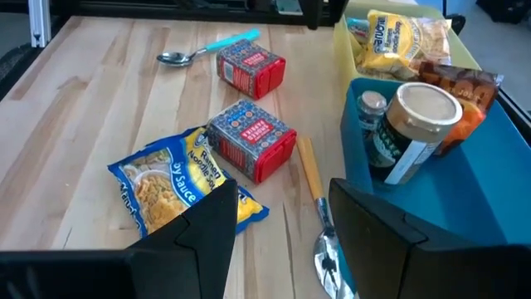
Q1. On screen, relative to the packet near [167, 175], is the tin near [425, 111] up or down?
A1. up

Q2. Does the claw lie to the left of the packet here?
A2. No

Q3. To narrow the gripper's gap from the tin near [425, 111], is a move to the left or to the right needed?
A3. right

